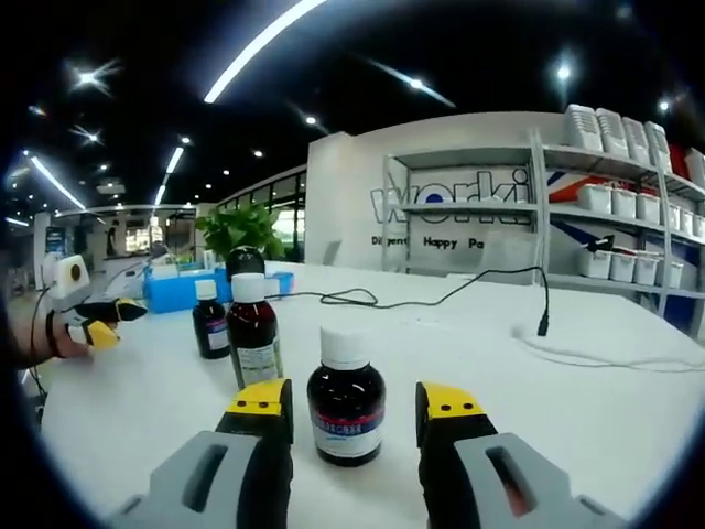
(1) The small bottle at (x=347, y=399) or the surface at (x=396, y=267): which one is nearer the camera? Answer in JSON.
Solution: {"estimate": "small bottle at (x=347, y=399)"}
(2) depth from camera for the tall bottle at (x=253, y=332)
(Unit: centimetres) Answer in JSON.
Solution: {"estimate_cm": 17.0}
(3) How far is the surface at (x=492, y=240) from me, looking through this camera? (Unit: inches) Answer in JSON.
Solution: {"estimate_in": 60.7}
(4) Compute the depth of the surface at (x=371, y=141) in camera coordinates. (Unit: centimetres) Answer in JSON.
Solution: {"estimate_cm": 294.1}
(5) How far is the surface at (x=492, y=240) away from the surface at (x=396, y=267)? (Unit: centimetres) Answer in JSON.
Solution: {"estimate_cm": 135.0}
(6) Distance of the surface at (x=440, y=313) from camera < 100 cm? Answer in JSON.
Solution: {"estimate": true}
